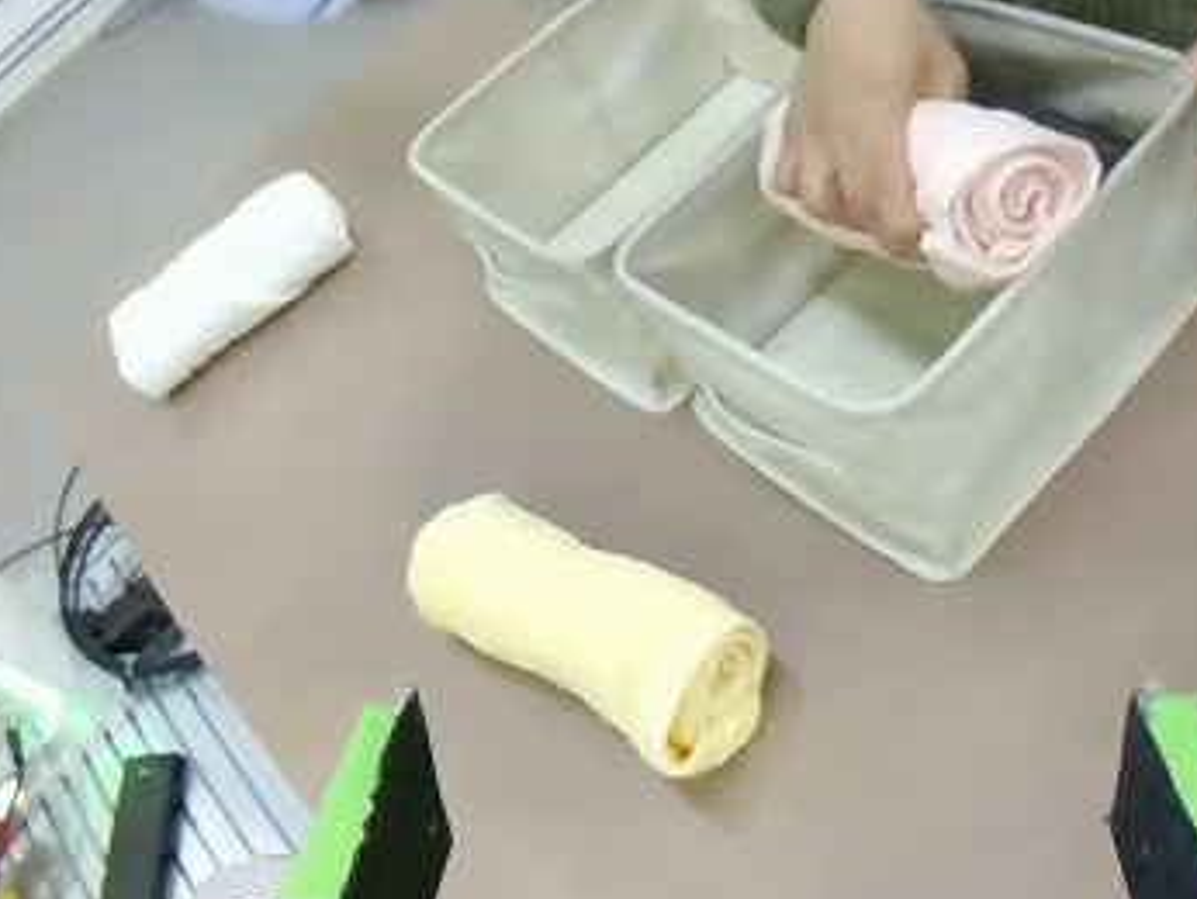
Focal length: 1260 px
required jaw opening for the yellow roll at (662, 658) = 7.5 centimeters
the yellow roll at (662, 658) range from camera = 57.7 centimeters
